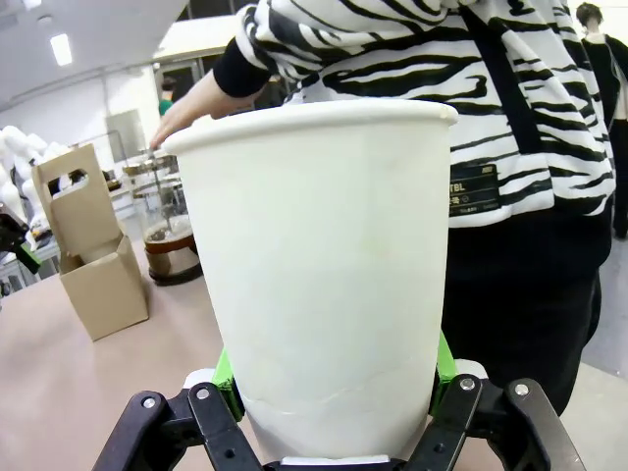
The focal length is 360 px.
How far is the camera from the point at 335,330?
80 mm

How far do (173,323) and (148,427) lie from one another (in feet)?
1.073

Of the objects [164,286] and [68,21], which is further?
[68,21]

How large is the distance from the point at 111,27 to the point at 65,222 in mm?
4328

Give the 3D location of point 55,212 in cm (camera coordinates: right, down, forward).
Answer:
(-33.4, -3.9, 37.3)

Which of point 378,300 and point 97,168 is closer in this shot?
point 378,300

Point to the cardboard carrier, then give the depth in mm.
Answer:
(99, 295), 360 mm

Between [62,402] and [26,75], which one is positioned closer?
[62,402]

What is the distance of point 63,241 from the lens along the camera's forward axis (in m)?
0.386

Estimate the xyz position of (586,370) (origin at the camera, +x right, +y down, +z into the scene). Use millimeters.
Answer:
(1056, 495, 1033)

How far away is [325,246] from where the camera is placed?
0.073 metres

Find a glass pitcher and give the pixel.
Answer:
[172,250]

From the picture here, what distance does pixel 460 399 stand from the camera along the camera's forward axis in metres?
0.086

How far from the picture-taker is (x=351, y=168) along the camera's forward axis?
6.8 cm

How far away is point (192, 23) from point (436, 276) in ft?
21.970

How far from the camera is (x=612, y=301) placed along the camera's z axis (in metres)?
1.370

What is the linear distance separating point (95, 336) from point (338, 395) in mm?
400

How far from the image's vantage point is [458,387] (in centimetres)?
9.2

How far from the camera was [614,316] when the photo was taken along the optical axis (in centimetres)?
127.0
